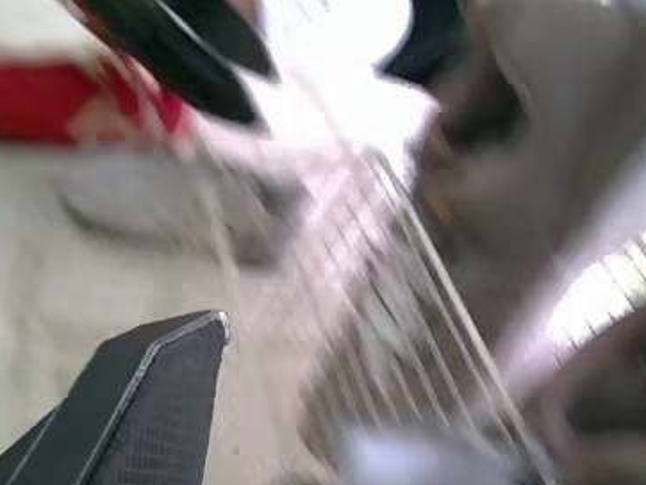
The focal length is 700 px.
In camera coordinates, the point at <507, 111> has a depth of 24cm.
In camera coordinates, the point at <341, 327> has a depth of 32cm.
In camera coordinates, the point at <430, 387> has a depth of 27cm.
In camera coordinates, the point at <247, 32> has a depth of 31cm.
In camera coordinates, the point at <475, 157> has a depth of 25cm.
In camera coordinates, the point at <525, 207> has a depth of 25cm.
